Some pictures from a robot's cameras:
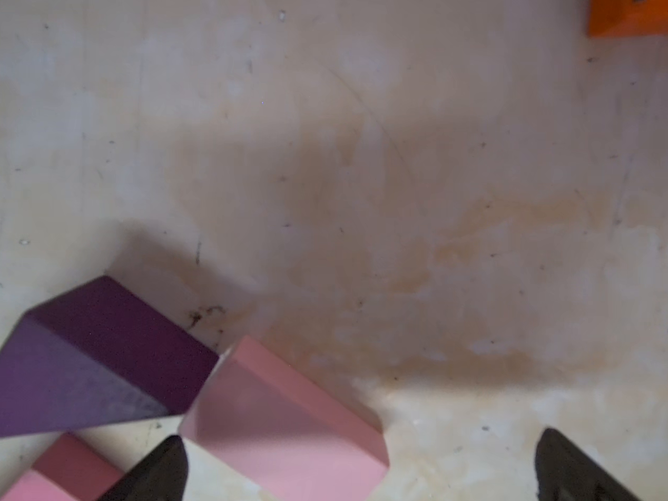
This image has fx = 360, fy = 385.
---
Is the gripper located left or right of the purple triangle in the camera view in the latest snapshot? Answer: right
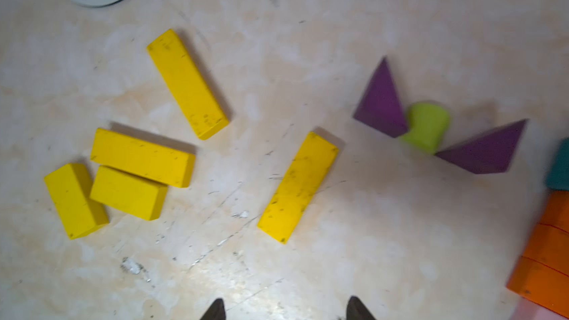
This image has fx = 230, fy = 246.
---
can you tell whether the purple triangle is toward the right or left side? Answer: right
